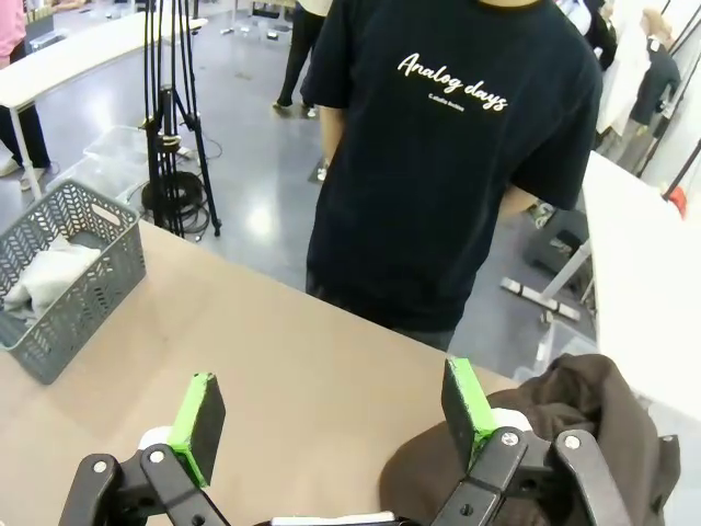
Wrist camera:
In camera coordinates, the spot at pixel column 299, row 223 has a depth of 81.5 inches.
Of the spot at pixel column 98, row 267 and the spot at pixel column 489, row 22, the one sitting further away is the spot at pixel column 98, row 267.
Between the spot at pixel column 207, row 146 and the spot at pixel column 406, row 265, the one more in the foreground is the spot at pixel column 406, row 265.
